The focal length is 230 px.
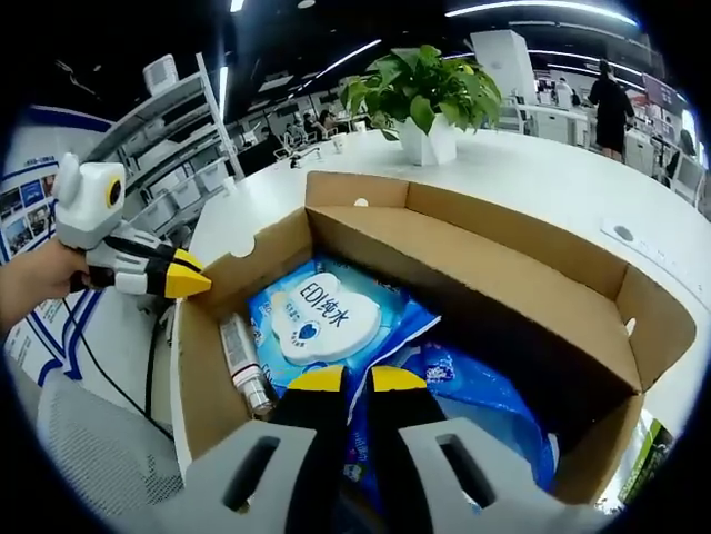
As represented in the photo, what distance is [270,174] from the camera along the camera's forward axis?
3.476 ft

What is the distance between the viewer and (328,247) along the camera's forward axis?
0.224 metres

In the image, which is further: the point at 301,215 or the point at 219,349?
the point at 301,215

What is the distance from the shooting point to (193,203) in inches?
66.57

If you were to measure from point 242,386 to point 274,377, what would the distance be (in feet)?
0.146

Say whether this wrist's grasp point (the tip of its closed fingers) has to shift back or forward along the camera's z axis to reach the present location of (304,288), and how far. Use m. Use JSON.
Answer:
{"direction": "forward", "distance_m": 0.066}

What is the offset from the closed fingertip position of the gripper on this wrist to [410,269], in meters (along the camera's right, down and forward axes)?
(0.019, -0.051, 0.004)

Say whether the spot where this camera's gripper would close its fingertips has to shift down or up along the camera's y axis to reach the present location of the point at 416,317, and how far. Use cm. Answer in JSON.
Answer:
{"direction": "up", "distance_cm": 2.5}

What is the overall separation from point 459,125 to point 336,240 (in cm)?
41.7

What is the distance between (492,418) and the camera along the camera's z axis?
0.076m

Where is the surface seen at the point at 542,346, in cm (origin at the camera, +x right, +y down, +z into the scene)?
(7.8, 3.5, 7.0)

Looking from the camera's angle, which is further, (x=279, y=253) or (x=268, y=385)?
(x=279, y=253)

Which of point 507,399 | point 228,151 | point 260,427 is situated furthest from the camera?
point 228,151

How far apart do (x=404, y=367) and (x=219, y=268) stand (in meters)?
0.186

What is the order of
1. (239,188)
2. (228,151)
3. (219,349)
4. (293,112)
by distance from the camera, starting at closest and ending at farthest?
(219,349) < (239,188) < (228,151) < (293,112)

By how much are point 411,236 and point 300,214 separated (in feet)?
0.389

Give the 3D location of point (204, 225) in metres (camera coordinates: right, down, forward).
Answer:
(-0.541, -0.134, 0.704)

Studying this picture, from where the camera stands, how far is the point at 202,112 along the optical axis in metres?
2.182

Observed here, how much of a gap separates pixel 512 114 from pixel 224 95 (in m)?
5.423

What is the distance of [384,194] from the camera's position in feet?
0.958

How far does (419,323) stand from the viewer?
12.0 centimetres

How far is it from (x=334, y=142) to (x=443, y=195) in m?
0.823

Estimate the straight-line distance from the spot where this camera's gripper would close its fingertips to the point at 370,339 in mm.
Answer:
12

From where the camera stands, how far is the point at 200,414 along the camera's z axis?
0.089m

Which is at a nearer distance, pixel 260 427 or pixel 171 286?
pixel 260 427

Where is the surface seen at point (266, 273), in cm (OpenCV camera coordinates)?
(-9.3, 1.0, 22.9)

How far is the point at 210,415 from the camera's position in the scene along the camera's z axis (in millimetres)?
96
